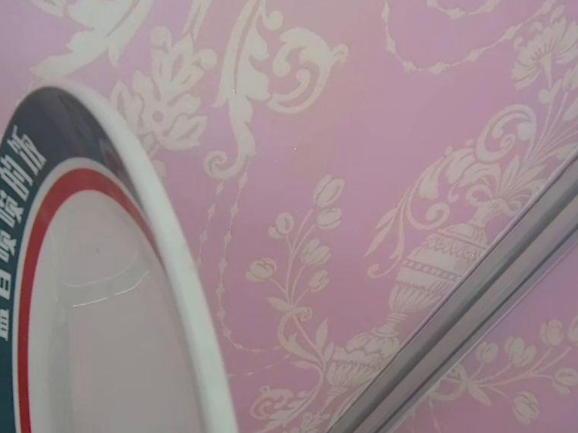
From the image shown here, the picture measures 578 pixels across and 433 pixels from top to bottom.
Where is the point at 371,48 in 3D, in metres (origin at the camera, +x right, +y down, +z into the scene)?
(0.046, -0.090, 0.313)

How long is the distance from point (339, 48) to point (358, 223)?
0.129 meters

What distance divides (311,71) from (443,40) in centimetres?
8.3

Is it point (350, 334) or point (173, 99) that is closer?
point (173, 99)

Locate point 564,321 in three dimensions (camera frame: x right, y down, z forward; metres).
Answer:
(0.219, 0.081, 0.427)

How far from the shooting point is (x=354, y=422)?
1.745ft

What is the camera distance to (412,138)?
36.0 centimetres

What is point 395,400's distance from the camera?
19.96 inches

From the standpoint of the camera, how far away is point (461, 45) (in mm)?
332

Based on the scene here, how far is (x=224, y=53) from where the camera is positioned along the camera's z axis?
284 mm

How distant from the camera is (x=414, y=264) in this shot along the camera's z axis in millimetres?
439

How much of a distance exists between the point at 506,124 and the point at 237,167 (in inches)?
7.70

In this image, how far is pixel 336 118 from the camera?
1.087 feet

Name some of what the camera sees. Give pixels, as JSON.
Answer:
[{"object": "navy-rimmed plate", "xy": [109, 410]}]

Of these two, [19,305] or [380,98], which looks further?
[380,98]

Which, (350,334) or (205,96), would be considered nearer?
(205,96)

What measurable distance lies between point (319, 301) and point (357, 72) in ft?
0.602

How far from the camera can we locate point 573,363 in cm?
41.4
